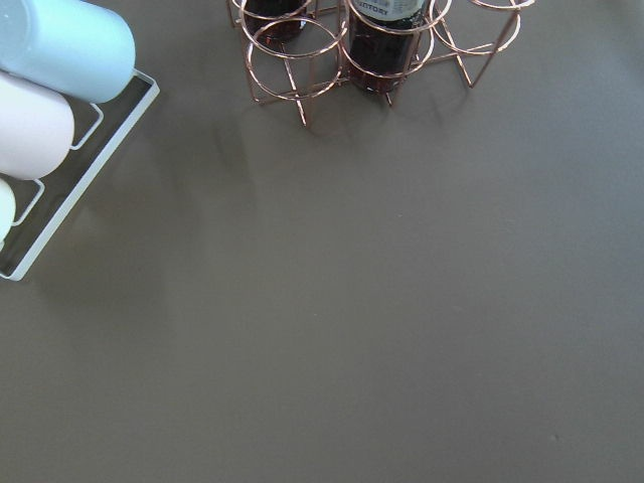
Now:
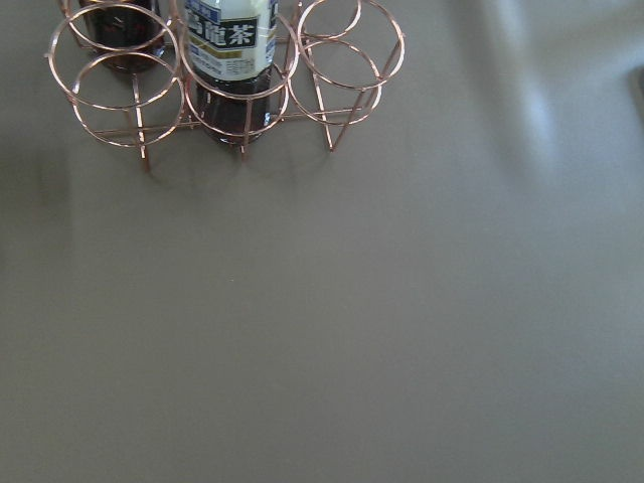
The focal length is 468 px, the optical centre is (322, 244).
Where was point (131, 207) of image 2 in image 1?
[298, 161]
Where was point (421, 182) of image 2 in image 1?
[564, 106]
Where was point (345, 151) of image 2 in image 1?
[484, 86]
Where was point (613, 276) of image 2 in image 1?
out of view
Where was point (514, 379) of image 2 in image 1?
out of view
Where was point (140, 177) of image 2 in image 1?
[301, 134]
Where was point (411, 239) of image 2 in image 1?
[562, 161]
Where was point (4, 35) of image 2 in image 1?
[169, 30]
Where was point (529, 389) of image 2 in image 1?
out of view
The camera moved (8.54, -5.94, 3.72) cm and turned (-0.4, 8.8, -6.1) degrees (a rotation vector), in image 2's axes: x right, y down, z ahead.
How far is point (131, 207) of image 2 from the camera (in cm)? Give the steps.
In image 1: (298, 161)
Lens distortion: small
Corrected for the turn = (298, 161) rotated by (0.4, -8.8, 6.1) degrees = (234, 150)
Parallax in x = 234 - 131 = 103 px
Pixels from centre = 234 - 322 = -88 px
Depth = (focal length * move right - pixels from centre * move ahead) / parallax = (468 * 8.54 - (-88) * 3.72) / 103 = (3996.72 - (-327.36)) / 103 = 4324.08 / 103 = 42.0 cm
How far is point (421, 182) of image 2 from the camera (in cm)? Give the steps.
In image 1: (564, 106)
Lens distortion: small
Corrected for the turn = (564, 106) rotated by (0.4, -8.8, 6.1) degrees = (492, 133)
Parallax in x = 492 - 421 = 71 px
Pixels from centre = 492 - 322 = 170 px
Depth = (focal length * move right - pixels from centre * move ahead) / parallax = (468 * 8.54 - 170 * 3.72) / 71 = (3996.72 - 632.4) / 71 = 3364.32 / 71 = 47.4 cm
